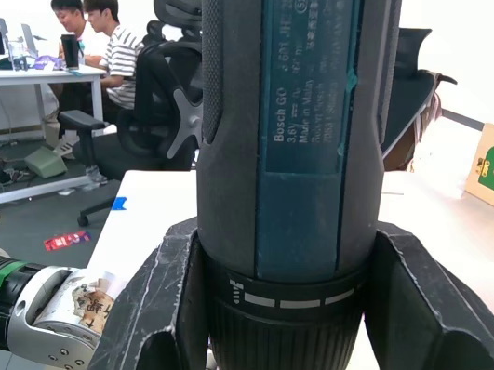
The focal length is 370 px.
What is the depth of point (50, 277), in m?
0.232
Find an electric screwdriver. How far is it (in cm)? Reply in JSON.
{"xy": [290, 165], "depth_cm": 6.1}
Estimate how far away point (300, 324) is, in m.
0.071
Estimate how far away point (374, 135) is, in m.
0.064
